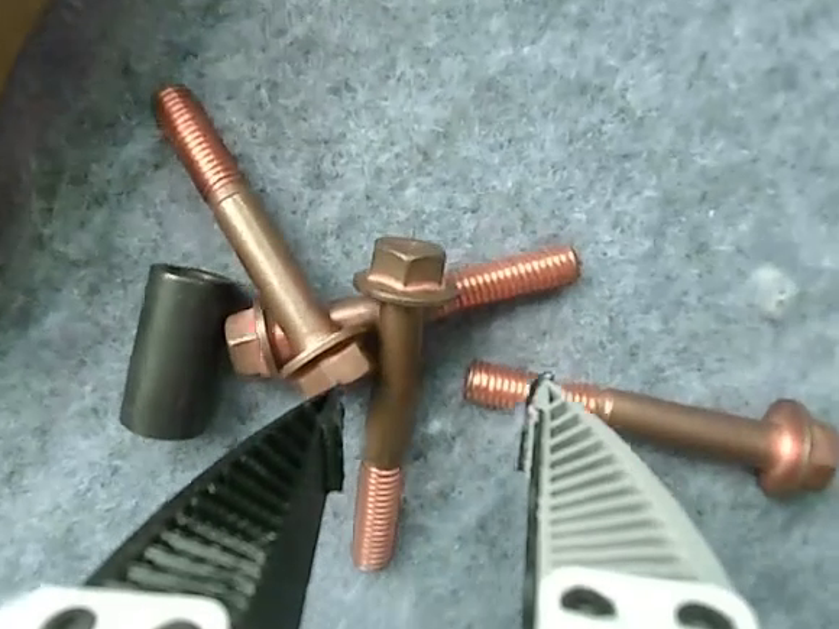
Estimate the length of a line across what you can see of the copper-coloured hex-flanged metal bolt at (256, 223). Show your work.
Physical span ~ 7.0 cm
Edge pixels: (193, 95), (335, 384)
Span in pixels = sqrt((335 - 193)**2 + (384 - 95)**2) = 322 px
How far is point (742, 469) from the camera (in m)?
0.14
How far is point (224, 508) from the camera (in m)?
0.10
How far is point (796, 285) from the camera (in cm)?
14.0
